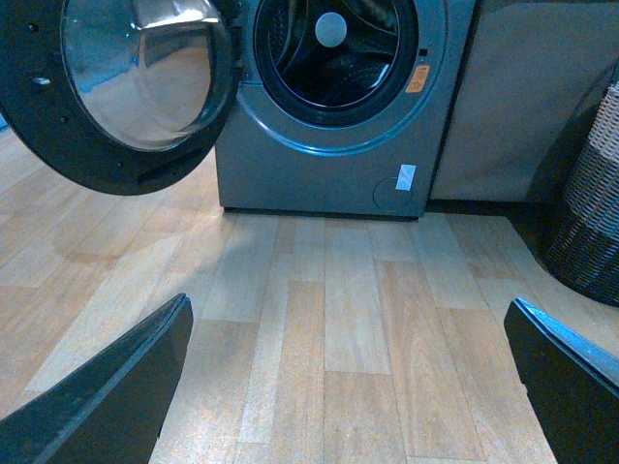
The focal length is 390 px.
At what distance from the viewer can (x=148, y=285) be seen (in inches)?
35.62

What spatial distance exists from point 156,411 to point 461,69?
98.8cm

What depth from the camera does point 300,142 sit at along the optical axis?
997 mm

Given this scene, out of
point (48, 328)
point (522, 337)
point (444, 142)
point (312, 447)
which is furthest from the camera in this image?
point (444, 142)

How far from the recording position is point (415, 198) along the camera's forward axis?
107.6 cm

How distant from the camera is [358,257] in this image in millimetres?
1038

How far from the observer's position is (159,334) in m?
0.08

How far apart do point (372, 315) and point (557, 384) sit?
80.5 cm

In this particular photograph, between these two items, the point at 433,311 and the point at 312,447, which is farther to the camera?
the point at 433,311

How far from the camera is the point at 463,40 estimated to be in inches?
33.56

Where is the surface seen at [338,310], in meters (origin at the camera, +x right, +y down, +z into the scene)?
(0.066, 0.177, 0.873)

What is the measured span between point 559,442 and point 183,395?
0.69m

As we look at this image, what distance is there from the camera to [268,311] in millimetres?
858

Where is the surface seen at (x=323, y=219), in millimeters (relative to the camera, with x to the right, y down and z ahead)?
(41, -38, 1180)

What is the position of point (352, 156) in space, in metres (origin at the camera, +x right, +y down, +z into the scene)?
(0.111, -0.196, 1.009)

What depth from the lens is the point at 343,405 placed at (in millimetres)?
669

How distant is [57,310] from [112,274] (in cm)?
14.3

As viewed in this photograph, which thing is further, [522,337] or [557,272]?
[557,272]

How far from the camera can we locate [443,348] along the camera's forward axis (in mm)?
797

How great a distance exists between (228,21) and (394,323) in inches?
28.75

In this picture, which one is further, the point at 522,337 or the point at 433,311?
the point at 433,311

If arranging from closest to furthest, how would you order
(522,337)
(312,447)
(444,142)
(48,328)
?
(522,337) < (312,447) < (48,328) < (444,142)

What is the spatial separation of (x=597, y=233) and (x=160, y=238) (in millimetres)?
1093
